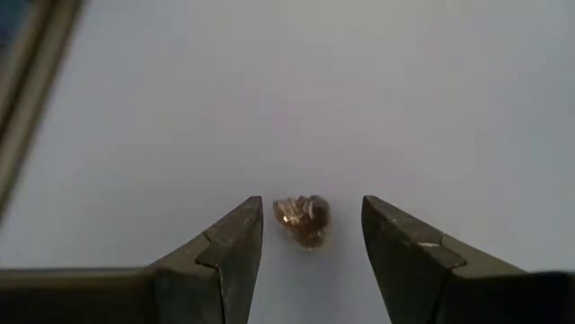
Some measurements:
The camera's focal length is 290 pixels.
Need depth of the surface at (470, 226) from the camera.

The depth is 130 millimeters.

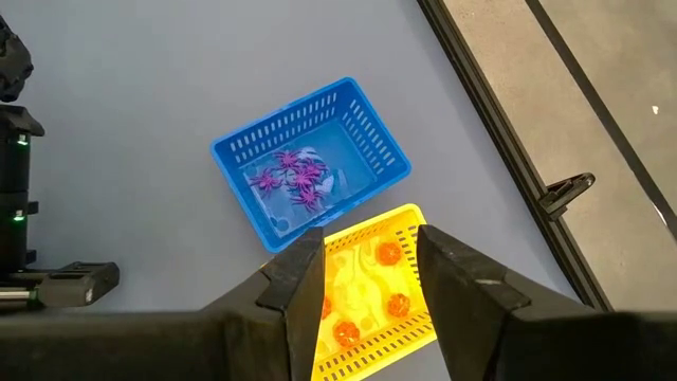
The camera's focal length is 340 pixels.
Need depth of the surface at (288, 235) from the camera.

The depth is 337 millimeters.

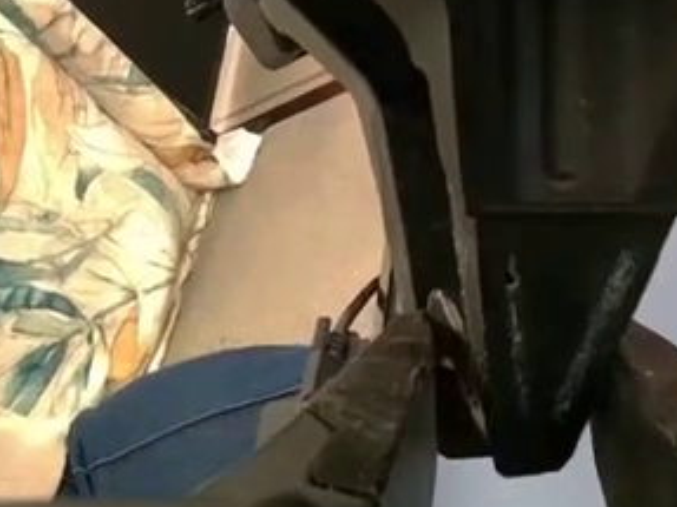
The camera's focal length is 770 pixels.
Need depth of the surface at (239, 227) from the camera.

The depth is 2062 millimeters.

